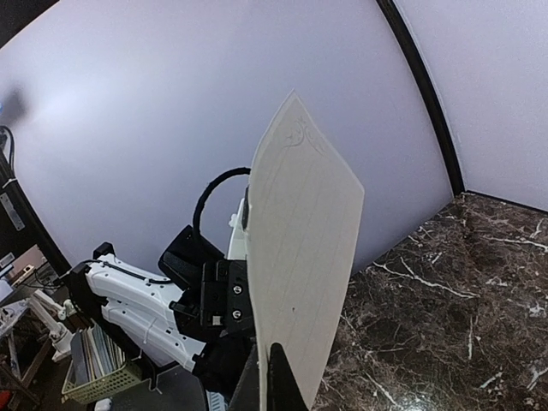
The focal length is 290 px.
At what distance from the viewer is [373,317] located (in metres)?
0.53

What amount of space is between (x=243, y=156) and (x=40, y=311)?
109.7 centimetres

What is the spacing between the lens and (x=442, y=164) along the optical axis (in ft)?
2.42

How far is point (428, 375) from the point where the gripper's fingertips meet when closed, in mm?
415

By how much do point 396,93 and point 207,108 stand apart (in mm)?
473

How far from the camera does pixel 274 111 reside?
23.99 inches

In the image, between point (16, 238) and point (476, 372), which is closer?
point (476, 372)

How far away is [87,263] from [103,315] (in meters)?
0.10

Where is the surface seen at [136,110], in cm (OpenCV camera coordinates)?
(-26.9, -20.0, 54.7)

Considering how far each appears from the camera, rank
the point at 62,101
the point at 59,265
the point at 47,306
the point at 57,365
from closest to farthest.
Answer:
1. the point at 62,101
2. the point at 59,265
3. the point at 47,306
4. the point at 57,365

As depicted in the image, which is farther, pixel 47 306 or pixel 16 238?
pixel 47 306

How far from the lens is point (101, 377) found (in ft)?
2.05

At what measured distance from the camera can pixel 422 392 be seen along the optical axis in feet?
1.09

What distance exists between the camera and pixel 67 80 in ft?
1.63

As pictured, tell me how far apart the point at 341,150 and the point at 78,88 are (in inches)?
24.01

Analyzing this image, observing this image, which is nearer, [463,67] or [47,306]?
[463,67]

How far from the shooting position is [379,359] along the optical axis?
0.43 meters

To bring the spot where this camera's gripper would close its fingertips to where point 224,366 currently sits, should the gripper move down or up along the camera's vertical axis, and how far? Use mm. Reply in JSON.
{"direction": "down", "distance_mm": 209}

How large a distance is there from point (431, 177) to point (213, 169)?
58.8 centimetres

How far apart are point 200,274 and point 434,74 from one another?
2.398 feet

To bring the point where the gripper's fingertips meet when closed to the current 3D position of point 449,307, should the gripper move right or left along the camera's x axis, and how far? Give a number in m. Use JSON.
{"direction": "right", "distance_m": 0.330}

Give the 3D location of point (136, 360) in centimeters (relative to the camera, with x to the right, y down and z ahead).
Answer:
(-33.8, 40.1, 64.2)

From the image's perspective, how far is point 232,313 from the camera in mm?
222

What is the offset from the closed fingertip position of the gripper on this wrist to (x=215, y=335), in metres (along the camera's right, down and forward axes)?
(-0.069, 0.122, 0.272)

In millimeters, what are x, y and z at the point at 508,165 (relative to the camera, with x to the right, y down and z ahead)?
(585, -98, 537)

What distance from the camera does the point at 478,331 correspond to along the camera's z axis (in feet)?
1.18

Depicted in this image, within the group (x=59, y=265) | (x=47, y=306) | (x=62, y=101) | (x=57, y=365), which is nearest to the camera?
(x=62, y=101)
